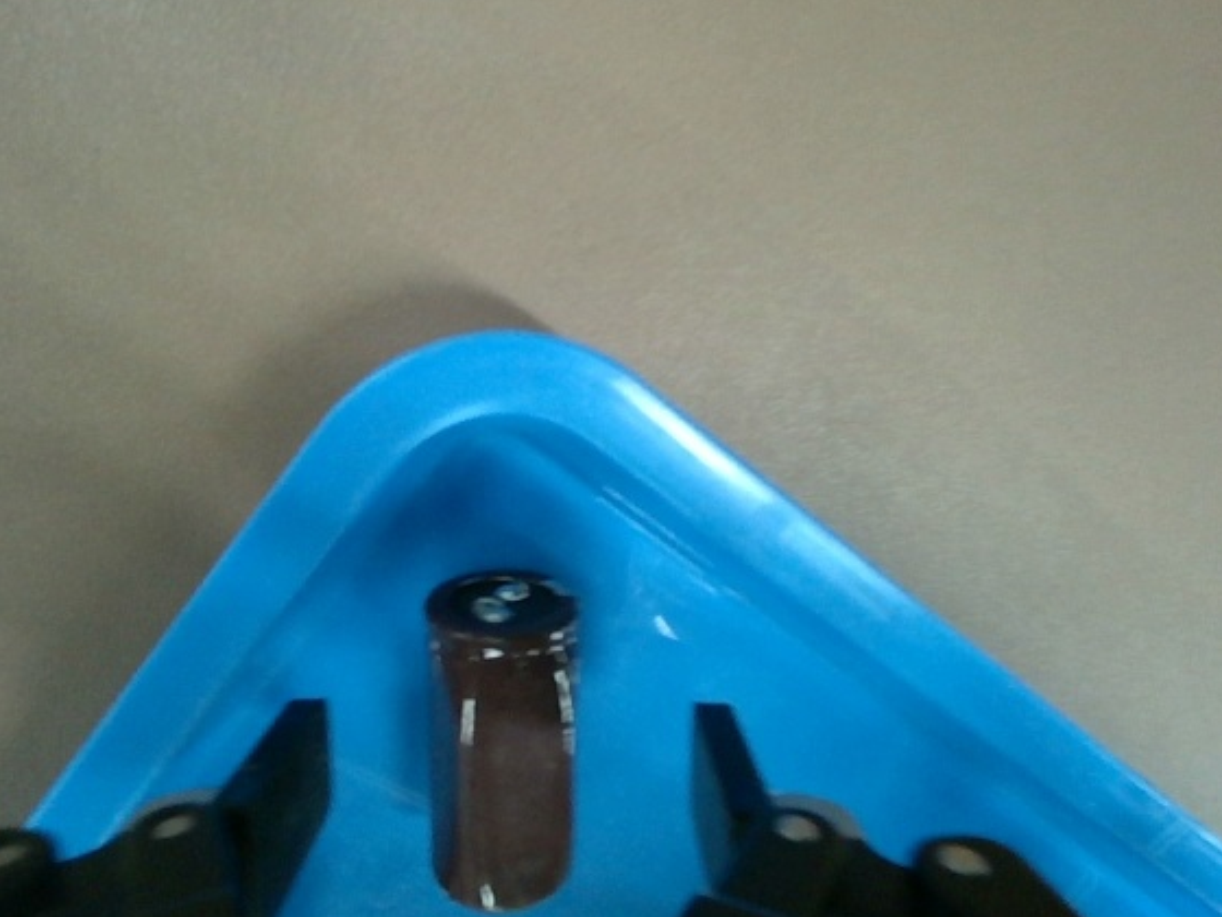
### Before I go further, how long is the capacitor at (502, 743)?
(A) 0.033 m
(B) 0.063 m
(B)

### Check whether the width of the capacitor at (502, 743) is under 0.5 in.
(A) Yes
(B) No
(B)

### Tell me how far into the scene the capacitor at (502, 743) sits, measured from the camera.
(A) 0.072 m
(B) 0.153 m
(B)

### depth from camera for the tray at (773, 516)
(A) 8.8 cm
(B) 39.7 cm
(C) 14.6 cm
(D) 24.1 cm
(C)

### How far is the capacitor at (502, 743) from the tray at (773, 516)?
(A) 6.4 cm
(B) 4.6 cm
(A)

